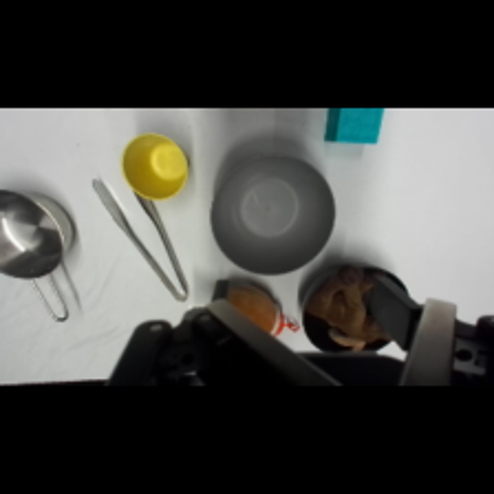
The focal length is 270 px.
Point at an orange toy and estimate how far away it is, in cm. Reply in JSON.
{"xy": [256, 307], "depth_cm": 41.8}
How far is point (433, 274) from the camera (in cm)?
48.3
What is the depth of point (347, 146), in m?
0.40
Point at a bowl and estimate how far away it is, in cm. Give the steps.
Location: (272, 212)
Opposite edges: (212, 216), (334, 216)
Span in pixels = 334 - 212 = 122 px
True span: about 17.3 cm
Distance = focal length * true span / span in pixels = 270 * 17.3 / 122 = 38.3 cm
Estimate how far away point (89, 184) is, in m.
0.40
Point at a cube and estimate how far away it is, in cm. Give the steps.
Location: (353, 124)
Opposite edges: (327, 125), (380, 125)
Span in pixels = 380 - 327 = 53 px
True span: about 6.5 cm
Distance = focal length * true span / span in pixels = 270 * 6.5 / 53 = 33.1 cm
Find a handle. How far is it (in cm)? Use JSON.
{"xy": [51, 298], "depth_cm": 46.9}
